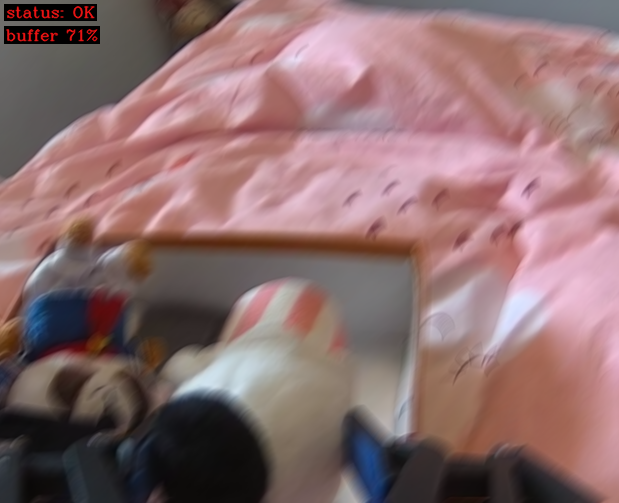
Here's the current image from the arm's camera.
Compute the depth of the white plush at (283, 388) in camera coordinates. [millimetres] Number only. 125
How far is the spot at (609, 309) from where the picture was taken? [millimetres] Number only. 254
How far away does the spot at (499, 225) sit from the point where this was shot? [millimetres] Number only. 387
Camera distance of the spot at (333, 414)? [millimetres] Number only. 126
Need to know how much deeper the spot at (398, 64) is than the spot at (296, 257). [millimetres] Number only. 233
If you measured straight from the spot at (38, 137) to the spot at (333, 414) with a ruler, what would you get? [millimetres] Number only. 1674
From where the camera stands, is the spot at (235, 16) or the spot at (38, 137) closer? spot at (235, 16)
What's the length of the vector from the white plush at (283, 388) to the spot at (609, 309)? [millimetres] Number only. 250
